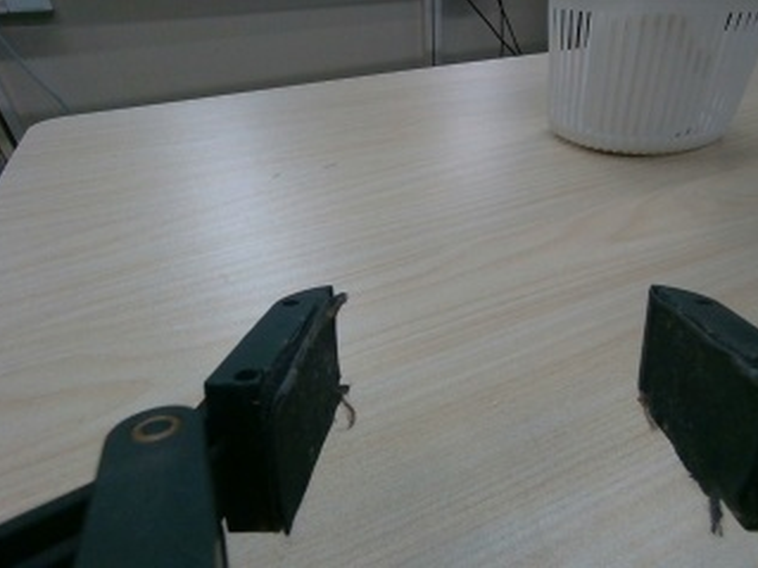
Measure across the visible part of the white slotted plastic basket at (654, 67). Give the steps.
Physical span ~ 12.8 cm
Edge pixels: (550, 76), (749, 76)
Span in pixels = 749 - 550 = 199 px
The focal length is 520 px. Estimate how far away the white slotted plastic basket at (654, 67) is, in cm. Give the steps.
Distance = focal length * physical span / span in pixels = 520 * 12.8 / 199 = 33.4 cm
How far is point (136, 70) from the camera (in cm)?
133.3
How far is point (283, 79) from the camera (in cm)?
151.5
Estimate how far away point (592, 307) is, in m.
0.216
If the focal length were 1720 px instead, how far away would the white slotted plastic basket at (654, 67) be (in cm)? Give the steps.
Distance = focal length * physical span / span in pixels = 1720 * 12.8 / 199 = 110.6 cm
